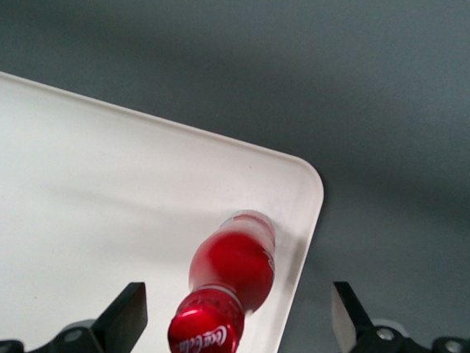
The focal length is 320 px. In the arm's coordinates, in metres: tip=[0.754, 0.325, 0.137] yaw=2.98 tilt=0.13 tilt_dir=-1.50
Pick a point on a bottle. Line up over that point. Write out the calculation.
Bottle: pixel (230, 277)
Where the gripper would land: (235, 288)
Gap right in the picture ≈ -0.003 m
Gap up in the picture ≈ 0.001 m
Picture right, in the arm's axes = (cos(yaw), sin(yaw)) = (cos(2.98), sin(2.98)) = (-0.987, 0.161)
Picture up, in the arm's axes = (-sin(yaw), cos(yaw)) = (-0.161, -0.987)
Move = gap right · picture right + gap up · picture up = -0.003 · (-0.987, 0.161) + 0.001 · (-0.161, -0.987) = (0.003, -0.001) m
Target = tip + move = (0.754, 0.325) + (0.003, -0.001) = (0.757, 0.324) m
Distance to move = √(0.003² + (-0.001)²) = 0.003 m
Lined up already (within 0.02 m)? 0.003 < 0.02, so yes
